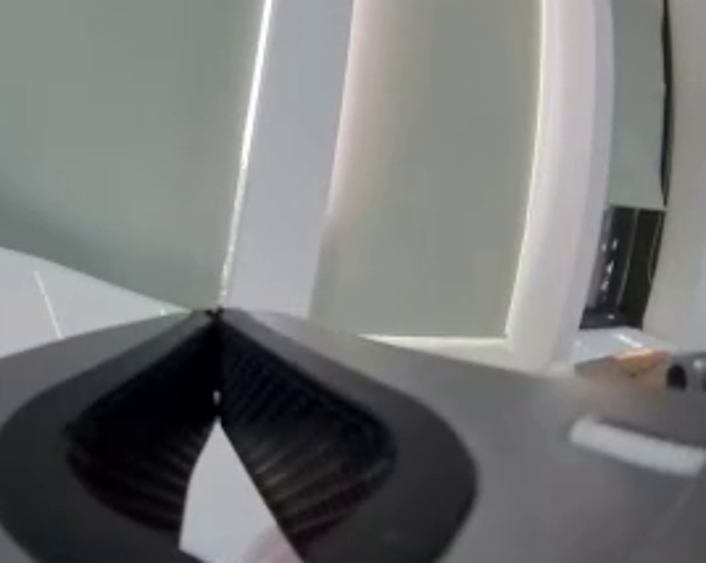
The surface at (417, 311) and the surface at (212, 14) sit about 1.127 m from each other.
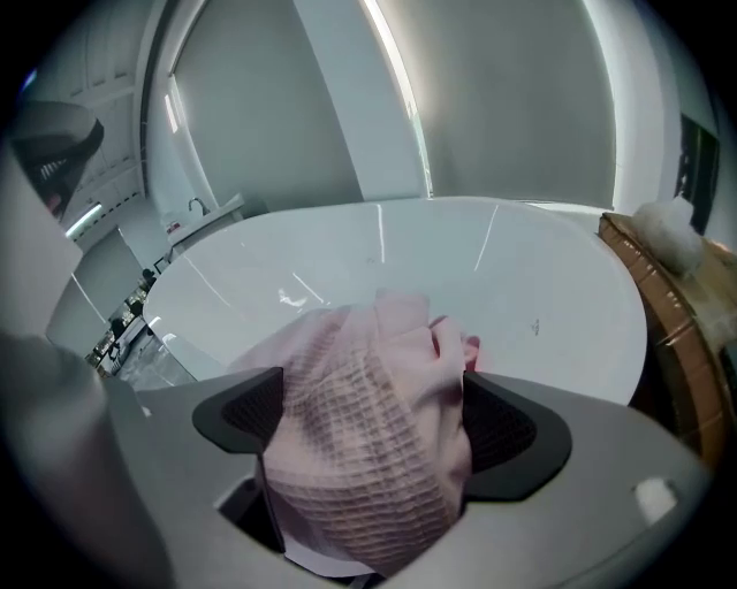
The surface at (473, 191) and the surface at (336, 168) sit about 0.588 m from each other.
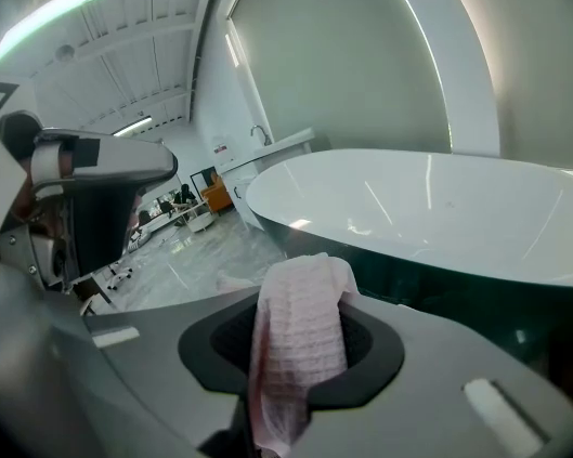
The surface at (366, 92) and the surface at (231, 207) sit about 3.087 m from each other.
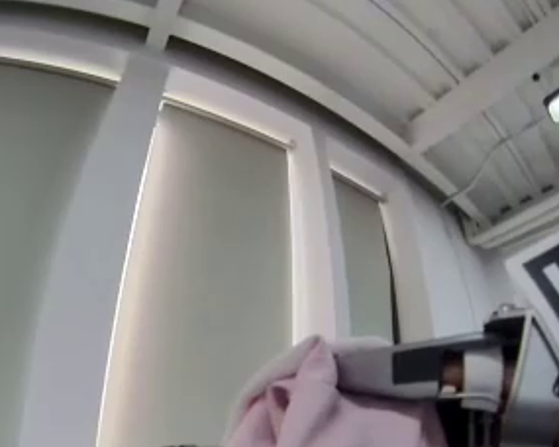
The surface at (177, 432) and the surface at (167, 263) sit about 0.618 m from each other.
